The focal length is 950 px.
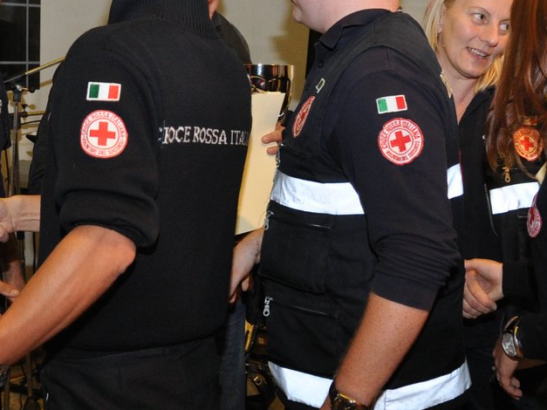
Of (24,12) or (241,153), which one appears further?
(24,12)

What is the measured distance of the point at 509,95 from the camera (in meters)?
2.15

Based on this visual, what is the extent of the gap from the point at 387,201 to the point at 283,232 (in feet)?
1.03

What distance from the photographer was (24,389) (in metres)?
5.06

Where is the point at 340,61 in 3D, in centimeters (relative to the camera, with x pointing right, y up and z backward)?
(14, 30, -199)

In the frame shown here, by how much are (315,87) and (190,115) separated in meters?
0.28

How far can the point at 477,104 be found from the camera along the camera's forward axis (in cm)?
301

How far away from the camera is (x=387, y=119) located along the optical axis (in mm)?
1873

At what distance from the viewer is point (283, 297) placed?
2115mm

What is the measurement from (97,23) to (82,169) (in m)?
6.01

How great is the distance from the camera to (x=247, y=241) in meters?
2.65

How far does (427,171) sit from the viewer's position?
6.17ft

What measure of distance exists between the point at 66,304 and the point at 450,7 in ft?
6.13

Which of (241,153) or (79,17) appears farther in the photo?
(79,17)

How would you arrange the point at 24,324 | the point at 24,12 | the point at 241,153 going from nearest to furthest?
the point at 24,324 → the point at 241,153 → the point at 24,12

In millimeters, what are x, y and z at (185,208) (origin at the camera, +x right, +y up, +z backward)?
(-188, -8, -2013)

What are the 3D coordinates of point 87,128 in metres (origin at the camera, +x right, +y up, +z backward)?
(-0.36, 0.15, -1.84)

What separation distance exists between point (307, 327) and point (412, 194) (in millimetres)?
406

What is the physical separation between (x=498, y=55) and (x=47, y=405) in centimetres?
185

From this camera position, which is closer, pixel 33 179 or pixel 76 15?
pixel 33 179

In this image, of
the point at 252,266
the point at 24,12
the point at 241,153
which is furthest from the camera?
the point at 24,12

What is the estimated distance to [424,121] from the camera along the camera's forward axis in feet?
6.21

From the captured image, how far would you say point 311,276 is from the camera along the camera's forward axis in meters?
2.03
